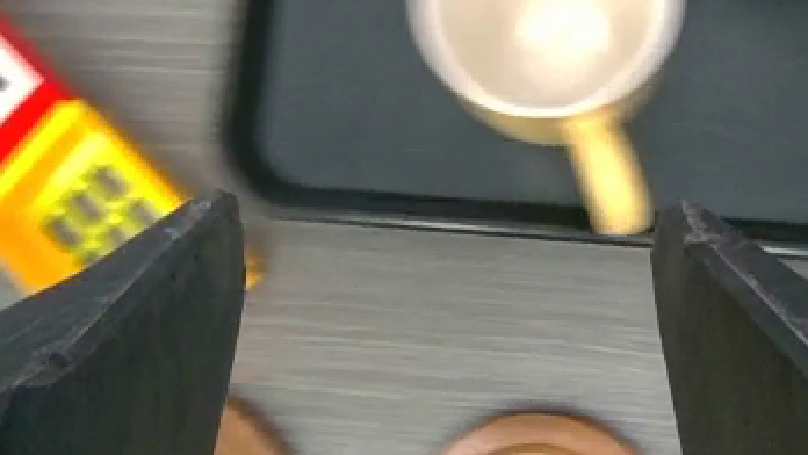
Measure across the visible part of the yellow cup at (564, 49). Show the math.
Physical size ≈ 7.9 cm
Edges: (409, 24), (661, 65)
Apparent size = sqrt((661 - 409)^2 + (65 - 24)^2) = 255 px
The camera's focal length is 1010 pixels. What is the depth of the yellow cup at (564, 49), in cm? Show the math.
Distance = focal length * physical size / apparent size = 1010 * 7.9 / 255 = 31.3 cm
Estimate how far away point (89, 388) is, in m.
0.089
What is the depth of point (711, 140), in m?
0.399
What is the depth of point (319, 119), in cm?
42.2
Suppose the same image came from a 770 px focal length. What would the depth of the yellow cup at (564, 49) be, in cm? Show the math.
Distance = focal length * physical size / apparent size = 770 * 7.9 / 255 = 23.9 cm
